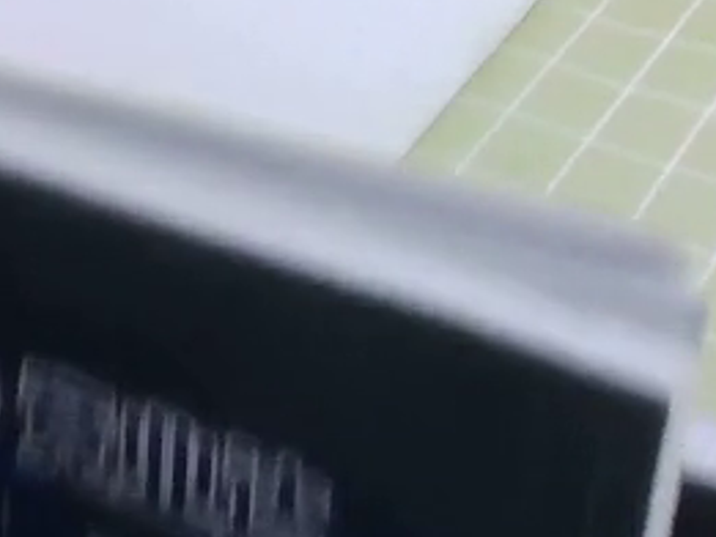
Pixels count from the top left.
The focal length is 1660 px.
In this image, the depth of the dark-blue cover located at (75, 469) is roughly 29.8 cm.
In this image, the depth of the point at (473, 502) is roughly 25.5 cm.
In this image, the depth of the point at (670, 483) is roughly 24.2 cm.
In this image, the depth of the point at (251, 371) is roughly 26.9 cm.
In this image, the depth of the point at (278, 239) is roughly 26.2 cm.
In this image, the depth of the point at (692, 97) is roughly 89.3 cm.
